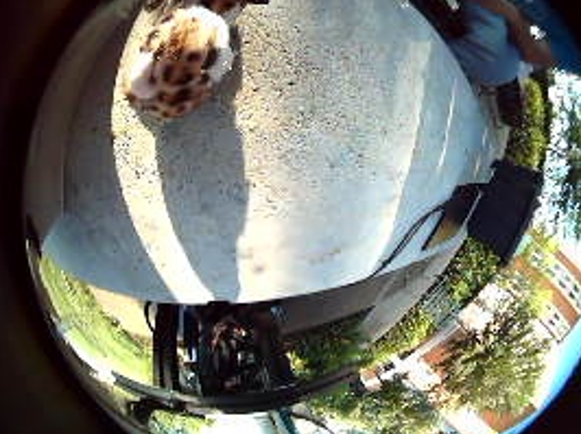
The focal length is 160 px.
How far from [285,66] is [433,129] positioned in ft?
0.92

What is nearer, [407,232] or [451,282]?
[407,232]

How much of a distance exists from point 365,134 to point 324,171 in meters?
0.07

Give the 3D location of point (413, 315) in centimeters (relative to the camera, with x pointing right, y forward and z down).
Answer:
(329.1, 343.6, 292.9)

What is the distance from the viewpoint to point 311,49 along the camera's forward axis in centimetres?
11.2

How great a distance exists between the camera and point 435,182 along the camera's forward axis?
274mm

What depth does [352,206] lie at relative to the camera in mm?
235

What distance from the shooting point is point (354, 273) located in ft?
1.17

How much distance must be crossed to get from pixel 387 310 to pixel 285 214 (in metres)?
3.41

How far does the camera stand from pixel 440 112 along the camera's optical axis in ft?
0.60

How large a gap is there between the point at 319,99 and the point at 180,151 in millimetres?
150

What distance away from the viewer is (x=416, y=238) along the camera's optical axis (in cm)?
38.0

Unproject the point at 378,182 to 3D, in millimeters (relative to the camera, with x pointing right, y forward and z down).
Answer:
(135, 225, -52)

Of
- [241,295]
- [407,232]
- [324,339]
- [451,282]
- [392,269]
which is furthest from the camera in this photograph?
[451,282]

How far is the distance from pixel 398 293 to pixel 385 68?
2942mm

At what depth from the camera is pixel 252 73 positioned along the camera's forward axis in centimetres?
11.6

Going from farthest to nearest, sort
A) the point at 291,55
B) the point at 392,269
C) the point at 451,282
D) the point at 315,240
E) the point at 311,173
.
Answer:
the point at 451,282, the point at 392,269, the point at 315,240, the point at 311,173, the point at 291,55

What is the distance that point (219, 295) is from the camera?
267 mm

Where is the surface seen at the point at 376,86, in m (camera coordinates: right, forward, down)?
(0.101, 0.144, -0.162)

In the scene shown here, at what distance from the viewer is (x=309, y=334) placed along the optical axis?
1.81 metres

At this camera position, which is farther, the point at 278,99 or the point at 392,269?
the point at 392,269

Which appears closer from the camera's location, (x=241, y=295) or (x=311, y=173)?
(x=311, y=173)

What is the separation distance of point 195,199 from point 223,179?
3.9 cm
